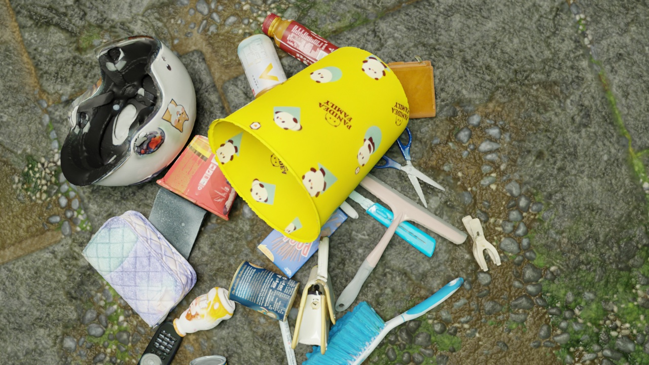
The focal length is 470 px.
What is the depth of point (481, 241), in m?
0.824
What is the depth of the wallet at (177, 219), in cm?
85.8
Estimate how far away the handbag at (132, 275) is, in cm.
84.3
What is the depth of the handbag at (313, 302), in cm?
78.8
